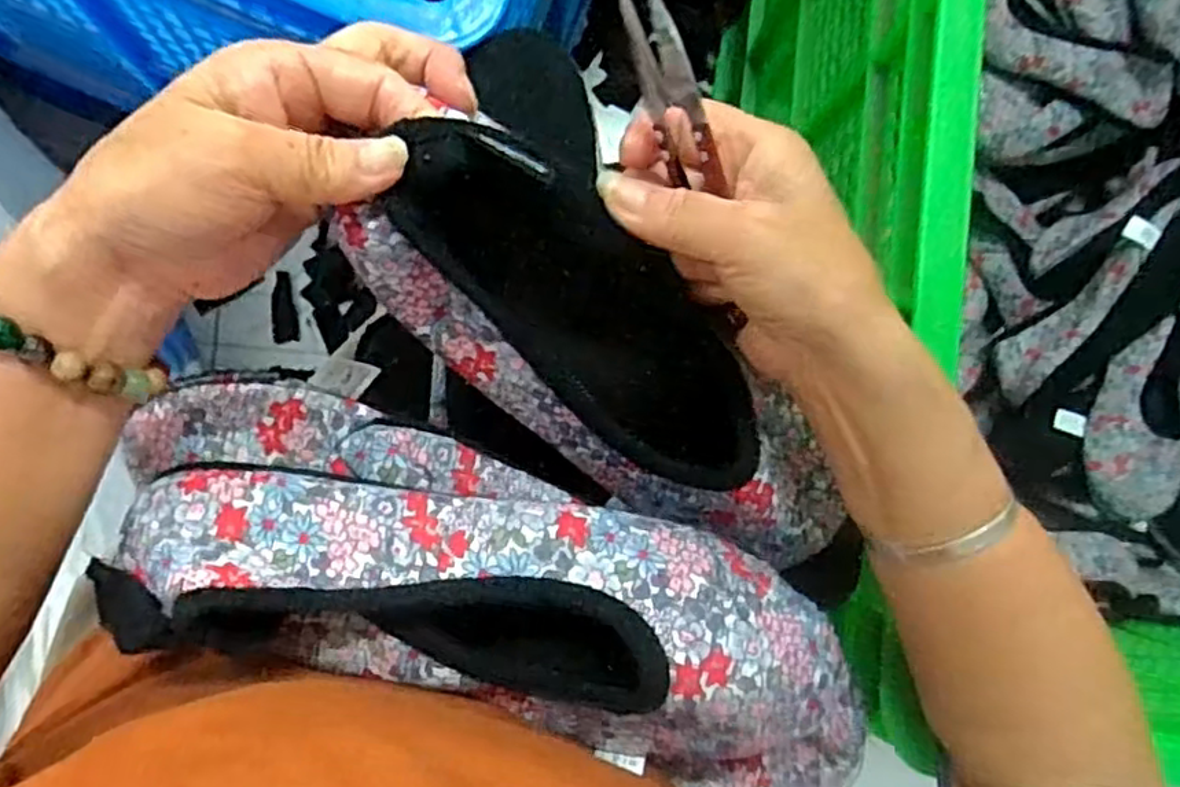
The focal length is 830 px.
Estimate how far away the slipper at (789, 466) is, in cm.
32.5
